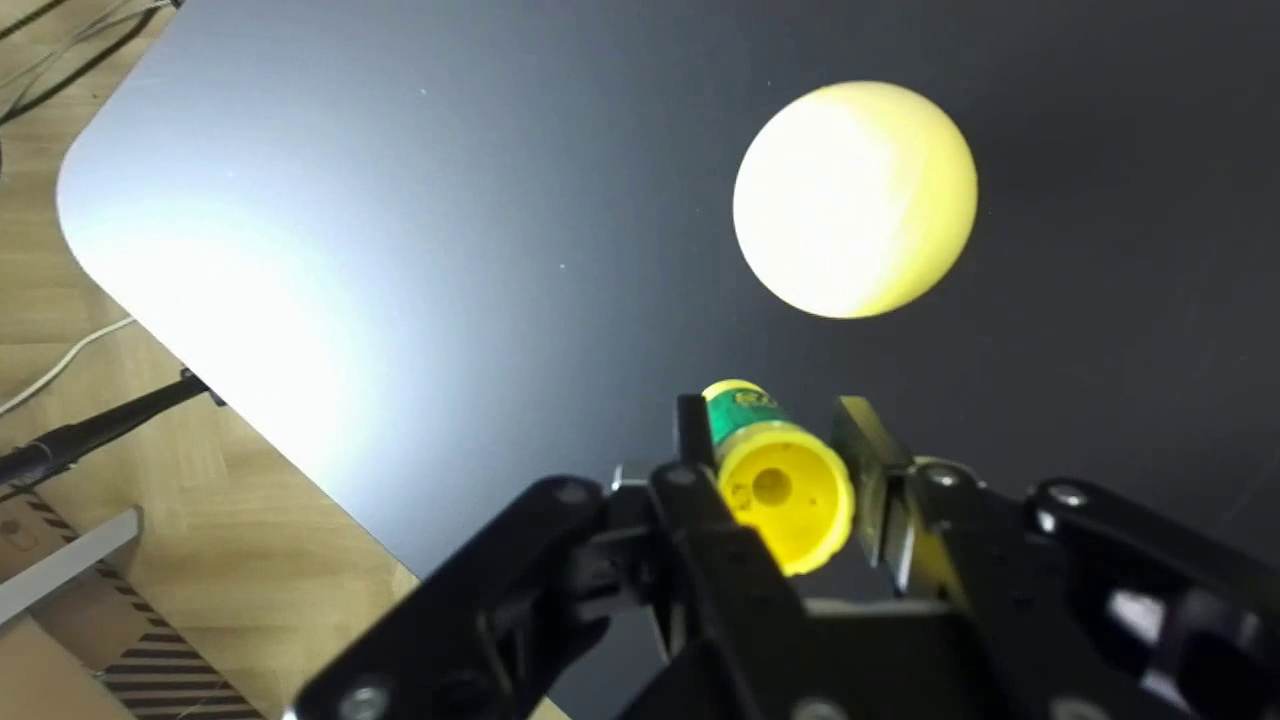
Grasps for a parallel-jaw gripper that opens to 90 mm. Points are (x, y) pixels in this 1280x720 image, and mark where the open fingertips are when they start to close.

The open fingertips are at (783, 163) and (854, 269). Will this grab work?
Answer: No

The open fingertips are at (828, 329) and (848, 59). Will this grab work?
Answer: Yes

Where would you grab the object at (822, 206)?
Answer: [[797, 330], [889, 57]]

